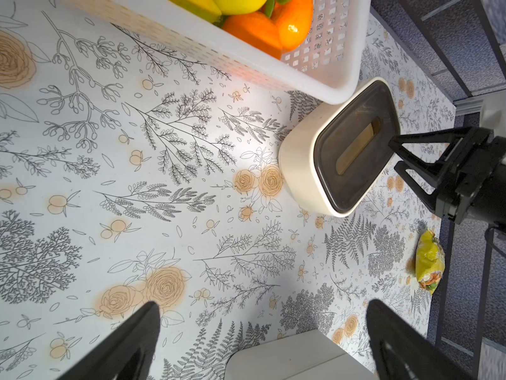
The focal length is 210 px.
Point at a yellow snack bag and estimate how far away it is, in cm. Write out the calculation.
Position in the image: (428, 255)
Endpoints: (415, 261), (444, 262)
Span in pixels = sqrt((444 - 415)**2 + (262 - 261)**2) = 29 px
True span ~ 7.3 cm
Depth = focal length * true span / span in pixels = 210 * 7.3 / 29 = 52.9 cm
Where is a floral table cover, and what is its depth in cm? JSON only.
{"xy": [125, 201], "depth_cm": 20.2}
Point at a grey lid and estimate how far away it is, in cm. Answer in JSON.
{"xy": [365, 123], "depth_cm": 29.4}
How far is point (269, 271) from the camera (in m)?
0.299
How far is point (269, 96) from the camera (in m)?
0.283
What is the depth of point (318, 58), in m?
0.237
